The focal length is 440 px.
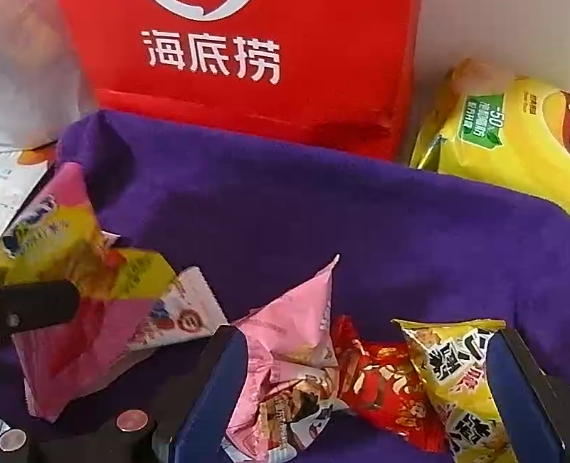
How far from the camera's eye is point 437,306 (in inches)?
8.76

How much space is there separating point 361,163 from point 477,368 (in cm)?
13.4

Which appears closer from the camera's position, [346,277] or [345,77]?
[345,77]

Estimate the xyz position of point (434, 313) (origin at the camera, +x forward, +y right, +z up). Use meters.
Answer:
(0.221, 0.078, -0.044)

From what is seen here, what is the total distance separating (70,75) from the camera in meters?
0.308

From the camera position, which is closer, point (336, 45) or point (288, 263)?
point (336, 45)

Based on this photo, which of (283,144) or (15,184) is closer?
(283,144)

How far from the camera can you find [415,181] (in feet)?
0.791

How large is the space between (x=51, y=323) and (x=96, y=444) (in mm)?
110

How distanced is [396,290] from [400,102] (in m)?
0.104

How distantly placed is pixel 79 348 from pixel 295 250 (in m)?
0.132

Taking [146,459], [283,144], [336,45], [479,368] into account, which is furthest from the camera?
[283,144]

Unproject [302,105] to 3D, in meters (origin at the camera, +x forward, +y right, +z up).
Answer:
(0.240, 0.008, 0.070)

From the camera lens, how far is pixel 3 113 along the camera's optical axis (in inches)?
11.64

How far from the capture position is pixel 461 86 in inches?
10.48

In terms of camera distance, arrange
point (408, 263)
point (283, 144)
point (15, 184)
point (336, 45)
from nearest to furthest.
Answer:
point (336, 45), point (408, 263), point (283, 144), point (15, 184)

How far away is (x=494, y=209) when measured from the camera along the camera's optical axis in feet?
0.752

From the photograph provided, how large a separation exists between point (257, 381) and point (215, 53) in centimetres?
17.5

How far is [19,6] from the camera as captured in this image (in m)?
0.253

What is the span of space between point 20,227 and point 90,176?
0.102 m

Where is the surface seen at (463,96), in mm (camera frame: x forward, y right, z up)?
(258, 113, 88)

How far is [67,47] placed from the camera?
295 mm

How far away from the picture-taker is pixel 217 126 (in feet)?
0.919
